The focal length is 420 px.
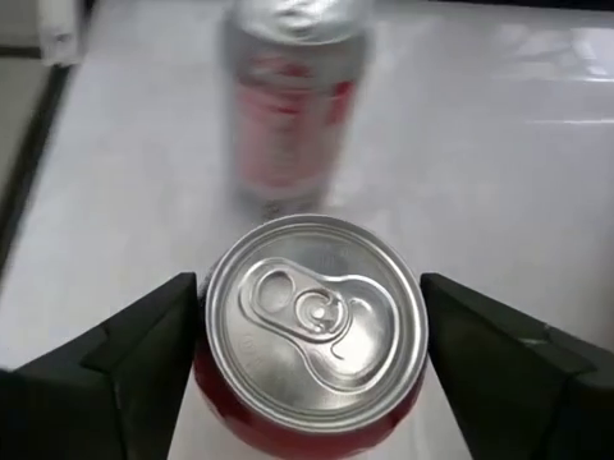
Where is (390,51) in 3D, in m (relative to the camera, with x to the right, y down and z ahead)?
(0.070, -0.150, 0.352)

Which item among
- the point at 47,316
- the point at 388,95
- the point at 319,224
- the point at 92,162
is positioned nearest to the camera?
the point at 319,224

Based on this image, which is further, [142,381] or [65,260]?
[65,260]

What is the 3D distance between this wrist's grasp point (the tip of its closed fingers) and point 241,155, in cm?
11.0

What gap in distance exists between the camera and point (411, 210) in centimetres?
27.6

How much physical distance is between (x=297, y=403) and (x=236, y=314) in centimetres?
2.4

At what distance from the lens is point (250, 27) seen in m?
0.151

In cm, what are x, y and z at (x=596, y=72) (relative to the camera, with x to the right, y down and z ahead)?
(24.8, -13.5, 37.1)

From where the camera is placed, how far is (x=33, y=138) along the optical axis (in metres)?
0.266

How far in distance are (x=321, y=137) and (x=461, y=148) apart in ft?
0.532

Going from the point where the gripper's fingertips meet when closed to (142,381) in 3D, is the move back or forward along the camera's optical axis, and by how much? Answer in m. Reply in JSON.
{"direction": "back", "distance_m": 0.040}

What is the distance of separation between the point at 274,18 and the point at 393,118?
0.583 ft

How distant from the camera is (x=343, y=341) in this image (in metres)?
0.098

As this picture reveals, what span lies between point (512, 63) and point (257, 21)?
0.958 feet

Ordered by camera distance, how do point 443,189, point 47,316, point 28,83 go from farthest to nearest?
point 28,83 → point 443,189 → point 47,316

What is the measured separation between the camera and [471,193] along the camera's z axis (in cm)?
28.9

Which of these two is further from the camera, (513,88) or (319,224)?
(513,88)

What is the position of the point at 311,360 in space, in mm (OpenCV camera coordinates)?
(1, 30, 96)

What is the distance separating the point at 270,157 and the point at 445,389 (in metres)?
0.128

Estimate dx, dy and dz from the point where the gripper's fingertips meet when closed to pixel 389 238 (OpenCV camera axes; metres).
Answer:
(0.049, -0.013, 0.154)

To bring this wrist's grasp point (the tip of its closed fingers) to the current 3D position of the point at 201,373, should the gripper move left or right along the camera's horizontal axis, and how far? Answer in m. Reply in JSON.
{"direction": "left", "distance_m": 0.027}

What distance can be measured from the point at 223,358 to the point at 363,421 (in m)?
0.034

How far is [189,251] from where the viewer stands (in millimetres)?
242

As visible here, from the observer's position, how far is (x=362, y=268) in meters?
0.106

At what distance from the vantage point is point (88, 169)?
0.854 feet

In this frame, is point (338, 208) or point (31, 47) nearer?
point (338, 208)

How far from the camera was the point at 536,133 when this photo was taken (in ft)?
1.065
